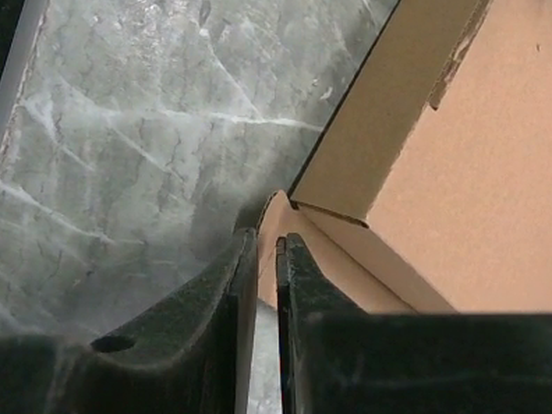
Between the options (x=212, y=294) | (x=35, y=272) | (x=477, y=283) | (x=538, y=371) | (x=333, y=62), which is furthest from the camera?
(x=477, y=283)

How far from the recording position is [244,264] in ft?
0.400

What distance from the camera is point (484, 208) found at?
0.188m

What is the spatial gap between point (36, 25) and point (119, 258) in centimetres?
6.0

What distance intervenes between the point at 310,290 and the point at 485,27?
0.113 meters

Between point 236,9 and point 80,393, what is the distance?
12.9 cm

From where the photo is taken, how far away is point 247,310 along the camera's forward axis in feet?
0.385

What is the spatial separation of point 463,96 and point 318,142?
0.156 feet

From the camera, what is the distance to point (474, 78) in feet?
0.550

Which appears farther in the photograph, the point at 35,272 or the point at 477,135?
the point at 477,135

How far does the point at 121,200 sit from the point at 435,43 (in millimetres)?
103

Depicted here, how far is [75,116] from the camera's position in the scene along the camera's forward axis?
128 millimetres

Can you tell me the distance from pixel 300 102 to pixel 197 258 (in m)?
0.057

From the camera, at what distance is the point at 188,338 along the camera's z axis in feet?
0.267

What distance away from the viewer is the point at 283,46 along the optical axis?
0.527 ft

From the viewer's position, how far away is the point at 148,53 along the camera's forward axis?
0.135m

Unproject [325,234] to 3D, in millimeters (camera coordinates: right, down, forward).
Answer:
(16, 9, 177)

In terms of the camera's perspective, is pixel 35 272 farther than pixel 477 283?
No

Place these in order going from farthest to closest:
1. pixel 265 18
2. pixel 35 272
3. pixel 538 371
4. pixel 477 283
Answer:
pixel 477 283, pixel 265 18, pixel 35 272, pixel 538 371

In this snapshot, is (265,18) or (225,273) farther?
(265,18)

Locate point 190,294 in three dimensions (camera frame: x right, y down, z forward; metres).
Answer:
(-0.016, 0.016, 0.102)

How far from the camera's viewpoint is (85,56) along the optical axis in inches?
4.98

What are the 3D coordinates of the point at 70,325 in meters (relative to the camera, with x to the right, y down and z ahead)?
(-0.052, 0.030, 0.141)
